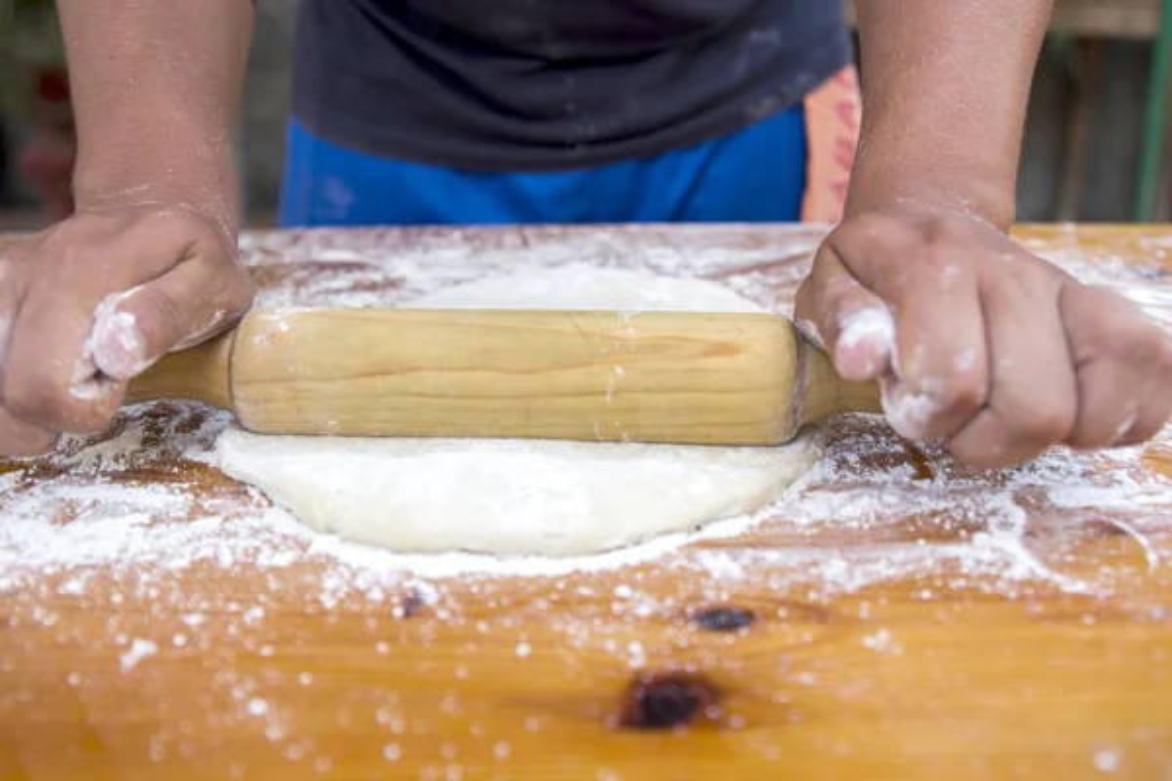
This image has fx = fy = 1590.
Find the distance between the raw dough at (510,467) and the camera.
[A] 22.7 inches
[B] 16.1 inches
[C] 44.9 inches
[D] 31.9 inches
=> A
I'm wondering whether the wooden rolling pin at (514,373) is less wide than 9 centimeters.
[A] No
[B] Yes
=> B
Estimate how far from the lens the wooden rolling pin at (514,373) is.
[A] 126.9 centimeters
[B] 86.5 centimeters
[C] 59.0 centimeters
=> C
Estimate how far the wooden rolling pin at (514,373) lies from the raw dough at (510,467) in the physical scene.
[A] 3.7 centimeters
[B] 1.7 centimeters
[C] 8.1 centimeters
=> A
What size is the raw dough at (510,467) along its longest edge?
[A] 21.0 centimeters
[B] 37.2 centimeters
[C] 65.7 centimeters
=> A
